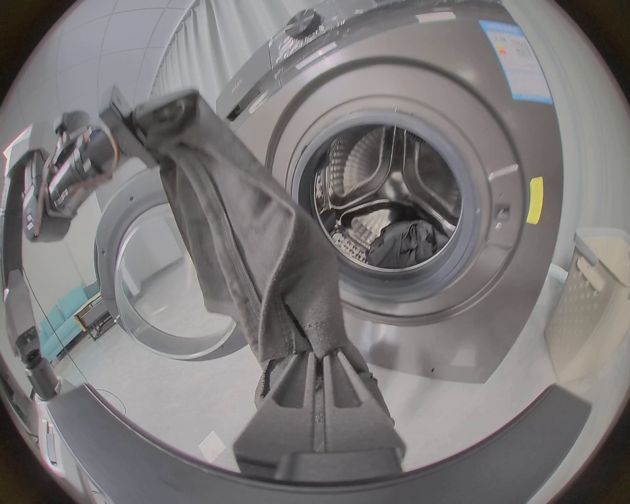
[request] Let me check the distance from the spot at pixel (388, 263) to the spot at pixel (364, 328).
A) 727 millimetres
B) 83 millimetres
C) 353 millimetres
D) 171 millimetres
[reply] D)
[request] The spot at pixel (408, 336) further away than the spot at pixel (364, 328)?
A) Yes
B) No
[reply] B)
[request] I want to know how far the spot at pixel (392, 352) is from the camera.
A) 813 millimetres
B) 383 millimetres
[reply] B)
[request] What depth does the camera see the spot at pixel (388, 263) at?
A) 580 millimetres
B) 160 millimetres
C) 378 millimetres
D) 246 millimetres
[reply] C)
